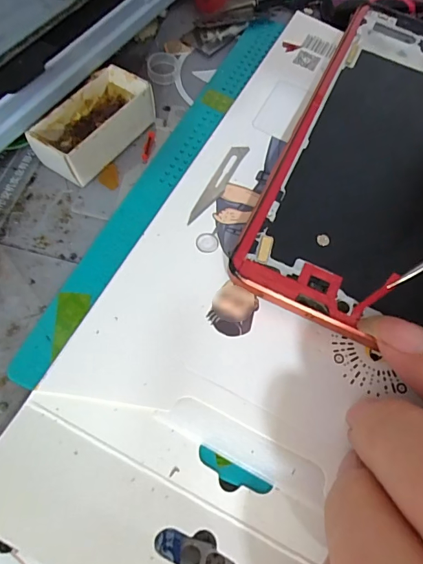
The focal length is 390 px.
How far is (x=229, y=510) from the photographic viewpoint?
0.341 ft

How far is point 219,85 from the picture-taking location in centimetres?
17.3

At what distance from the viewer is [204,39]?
0.195 m

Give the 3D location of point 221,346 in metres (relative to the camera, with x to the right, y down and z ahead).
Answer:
(0.003, 0.020, 0.122)

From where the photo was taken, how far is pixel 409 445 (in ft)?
0.243

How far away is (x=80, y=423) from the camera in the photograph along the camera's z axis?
4.36 inches

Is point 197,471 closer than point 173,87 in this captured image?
Yes

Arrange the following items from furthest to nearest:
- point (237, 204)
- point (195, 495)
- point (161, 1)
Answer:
point (161, 1) > point (237, 204) > point (195, 495)

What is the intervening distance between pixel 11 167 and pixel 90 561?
0.451 ft

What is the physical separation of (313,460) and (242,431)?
21mm

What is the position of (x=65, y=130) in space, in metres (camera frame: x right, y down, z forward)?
(-0.058, -0.060, 0.155)

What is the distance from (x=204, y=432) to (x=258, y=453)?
0.052 feet

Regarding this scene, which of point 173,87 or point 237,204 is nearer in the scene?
point 237,204

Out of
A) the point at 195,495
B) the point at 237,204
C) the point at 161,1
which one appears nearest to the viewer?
the point at 195,495

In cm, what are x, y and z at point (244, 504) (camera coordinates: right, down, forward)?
(0.9, 5.9, 10.5)

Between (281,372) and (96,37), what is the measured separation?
13.7cm

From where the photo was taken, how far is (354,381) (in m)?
0.118

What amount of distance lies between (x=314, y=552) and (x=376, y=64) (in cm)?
18.4

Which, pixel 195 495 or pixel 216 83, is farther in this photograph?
pixel 216 83

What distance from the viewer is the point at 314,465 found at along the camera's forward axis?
0.109 metres

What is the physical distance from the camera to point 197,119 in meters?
0.163

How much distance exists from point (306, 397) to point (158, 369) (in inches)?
1.76

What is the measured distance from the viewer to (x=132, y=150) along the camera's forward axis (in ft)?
0.534
